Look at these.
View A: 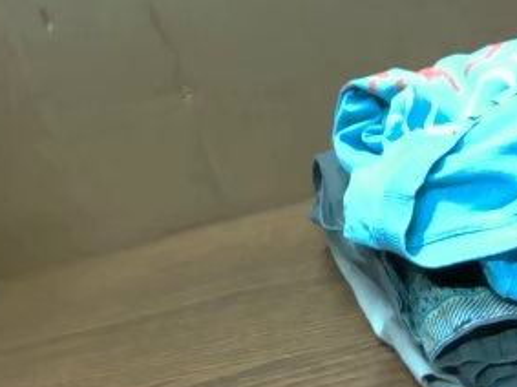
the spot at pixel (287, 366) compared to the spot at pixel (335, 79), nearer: spot at pixel (287, 366)
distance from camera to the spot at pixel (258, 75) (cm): 59.4
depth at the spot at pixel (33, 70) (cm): 58.7
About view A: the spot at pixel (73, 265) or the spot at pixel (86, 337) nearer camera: spot at pixel (86, 337)
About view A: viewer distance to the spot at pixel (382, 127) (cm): 39.5
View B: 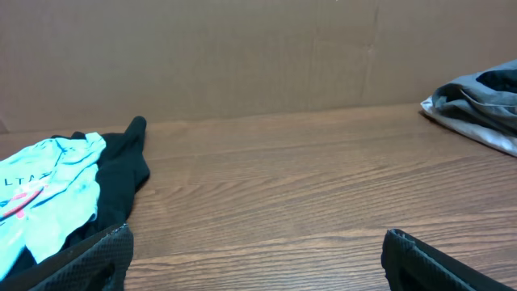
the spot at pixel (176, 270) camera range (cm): 27.5
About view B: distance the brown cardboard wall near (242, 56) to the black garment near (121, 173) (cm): 33.7
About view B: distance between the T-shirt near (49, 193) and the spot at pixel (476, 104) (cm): 71.5
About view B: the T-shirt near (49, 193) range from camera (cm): 35.0
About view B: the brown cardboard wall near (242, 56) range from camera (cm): 55.6
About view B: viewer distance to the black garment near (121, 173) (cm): 36.8
